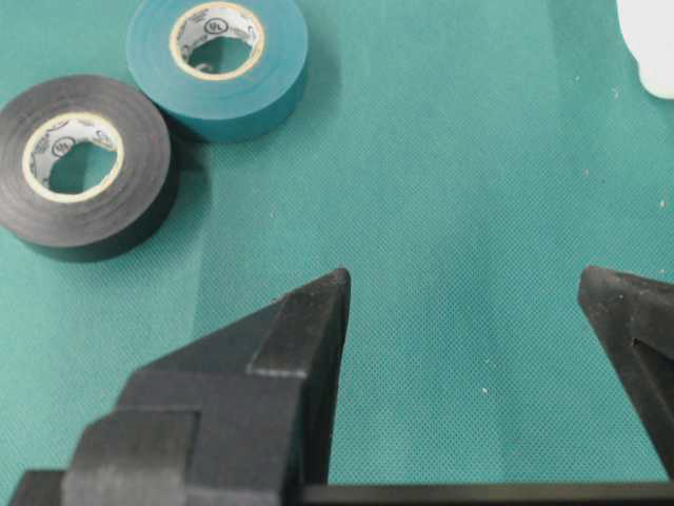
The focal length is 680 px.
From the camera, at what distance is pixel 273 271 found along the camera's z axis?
0.26 meters

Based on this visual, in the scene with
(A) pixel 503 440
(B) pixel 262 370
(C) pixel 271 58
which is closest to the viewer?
(B) pixel 262 370

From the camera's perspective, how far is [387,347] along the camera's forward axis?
0.25 meters

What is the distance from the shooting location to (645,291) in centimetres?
13.6

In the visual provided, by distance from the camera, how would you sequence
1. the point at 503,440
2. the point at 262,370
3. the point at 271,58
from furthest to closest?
the point at 271,58
the point at 503,440
the point at 262,370

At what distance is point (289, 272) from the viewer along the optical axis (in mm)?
255

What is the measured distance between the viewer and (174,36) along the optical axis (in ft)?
0.88

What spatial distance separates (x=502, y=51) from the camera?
289 mm

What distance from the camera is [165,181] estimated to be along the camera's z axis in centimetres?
24.8

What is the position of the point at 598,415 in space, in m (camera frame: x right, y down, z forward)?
(0.093, 0.054, 0.239)

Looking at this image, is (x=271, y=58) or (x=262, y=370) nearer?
(x=262, y=370)

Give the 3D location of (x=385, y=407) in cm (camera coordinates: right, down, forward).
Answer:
(1.9, 5.1, 23.9)

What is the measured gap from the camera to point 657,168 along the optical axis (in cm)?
27.2

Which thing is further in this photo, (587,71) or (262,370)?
(587,71)

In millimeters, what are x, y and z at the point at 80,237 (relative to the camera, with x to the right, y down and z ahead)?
(-88, -9, 238)

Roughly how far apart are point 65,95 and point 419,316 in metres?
0.16

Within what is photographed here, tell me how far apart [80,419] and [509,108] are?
7.97 inches

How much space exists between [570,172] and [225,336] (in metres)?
0.20

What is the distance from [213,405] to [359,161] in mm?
198

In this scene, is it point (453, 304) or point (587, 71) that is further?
point (587, 71)

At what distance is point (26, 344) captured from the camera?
0.24 metres

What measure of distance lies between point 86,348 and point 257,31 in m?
0.14

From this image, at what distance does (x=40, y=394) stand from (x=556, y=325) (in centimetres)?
18.5
